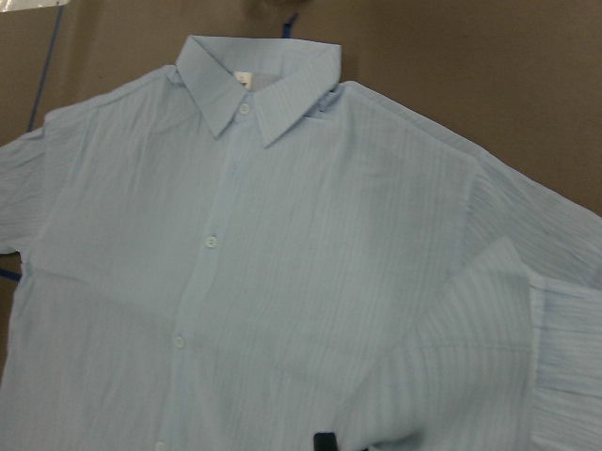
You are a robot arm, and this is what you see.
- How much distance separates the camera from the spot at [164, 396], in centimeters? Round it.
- 45 centimeters
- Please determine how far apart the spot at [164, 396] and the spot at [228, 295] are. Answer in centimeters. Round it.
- 13 centimeters
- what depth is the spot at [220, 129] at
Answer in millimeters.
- 481 millimeters
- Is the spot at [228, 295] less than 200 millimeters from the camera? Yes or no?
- no
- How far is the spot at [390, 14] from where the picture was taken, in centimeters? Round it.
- 43 centimeters
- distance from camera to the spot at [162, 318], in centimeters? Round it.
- 46 centimeters
